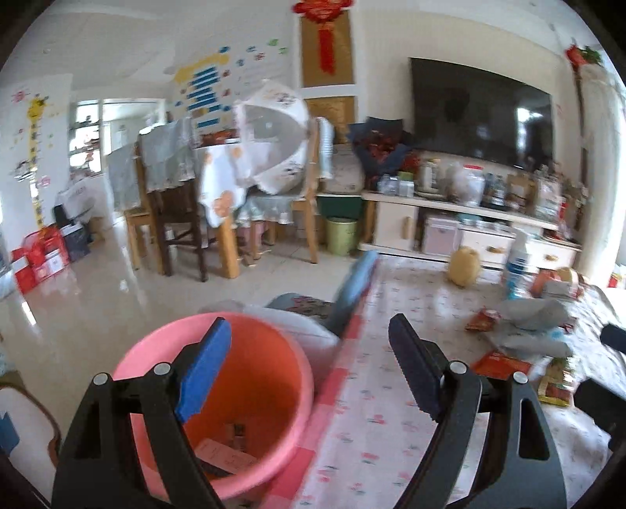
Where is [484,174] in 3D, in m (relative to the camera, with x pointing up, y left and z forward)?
(0.573, -1.247, 1.297)

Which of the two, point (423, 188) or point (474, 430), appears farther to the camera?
point (423, 188)

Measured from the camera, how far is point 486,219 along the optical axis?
125.8cm

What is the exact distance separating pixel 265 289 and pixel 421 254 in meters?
0.969

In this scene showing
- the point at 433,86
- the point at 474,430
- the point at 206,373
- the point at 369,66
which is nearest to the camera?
the point at 206,373

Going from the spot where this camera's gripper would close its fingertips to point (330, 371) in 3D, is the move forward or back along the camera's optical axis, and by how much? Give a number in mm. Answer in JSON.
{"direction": "forward", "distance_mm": 137}

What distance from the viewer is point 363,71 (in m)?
1.325

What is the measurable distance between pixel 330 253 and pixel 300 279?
0.413 meters

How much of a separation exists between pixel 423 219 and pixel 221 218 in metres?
1.202

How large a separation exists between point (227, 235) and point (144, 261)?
99.4 cm

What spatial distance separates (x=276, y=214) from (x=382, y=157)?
73.9 cm

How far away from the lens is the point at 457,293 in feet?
1.296

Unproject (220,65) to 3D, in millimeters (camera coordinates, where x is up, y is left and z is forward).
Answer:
(1806, 844, 1639)

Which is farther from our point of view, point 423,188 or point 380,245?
point 380,245

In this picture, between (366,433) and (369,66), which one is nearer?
(366,433)

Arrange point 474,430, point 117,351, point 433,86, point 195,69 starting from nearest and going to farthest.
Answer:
point 474,430
point 117,351
point 433,86
point 195,69

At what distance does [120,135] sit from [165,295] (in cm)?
388.8

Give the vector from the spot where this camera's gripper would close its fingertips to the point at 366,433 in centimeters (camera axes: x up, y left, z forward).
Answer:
(-13.7, -5.5, 5.0)

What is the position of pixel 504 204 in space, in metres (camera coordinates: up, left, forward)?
(0.336, -1.296, 1.180)

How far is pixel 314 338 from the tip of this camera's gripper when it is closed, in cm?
20.1

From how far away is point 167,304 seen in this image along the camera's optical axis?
3.770 feet

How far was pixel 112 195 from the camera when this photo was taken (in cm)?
119.9

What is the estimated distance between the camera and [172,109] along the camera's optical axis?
1.982m

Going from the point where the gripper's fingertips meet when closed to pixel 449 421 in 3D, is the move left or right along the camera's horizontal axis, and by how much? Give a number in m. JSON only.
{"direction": "right", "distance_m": 0.038}

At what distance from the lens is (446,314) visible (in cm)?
34.3

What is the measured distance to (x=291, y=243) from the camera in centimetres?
187.1

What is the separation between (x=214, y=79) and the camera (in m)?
1.717
